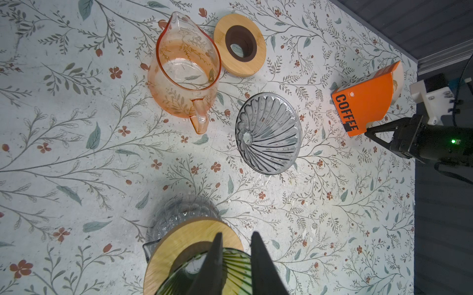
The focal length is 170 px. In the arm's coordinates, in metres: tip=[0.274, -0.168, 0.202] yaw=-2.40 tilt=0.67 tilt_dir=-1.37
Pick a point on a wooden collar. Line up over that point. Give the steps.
Wooden collar: at (179, 237)
Where the gripper would land: (190, 192)
Gap right in the image: about -0.023 m
Gap up in the image: about -0.024 m
Image right, in the arm's axes = (cos(yaw), sin(yaw)) = (cos(-2.40), sin(-2.40)) = (-0.737, -0.675)
Image up, in the arm's axes = (-sin(yaw), cos(yaw)) = (0.675, -0.737)
Move = gap right * image right + gap up * image up = -0.023 * (-0.737, -0.675) + (-0.024) * (0.675, -0.737) = (0.001, 0.033) m
Goal = tip + move = (0.274, -0.168) + (0.001, 0.033) = (0.275, -0.135) m
Length of the move = sqrt(0.001^2 + 0.033^2) = 0.033 m
Already lined up (within 0.02 m)? 0.033 >= 0.02, so no
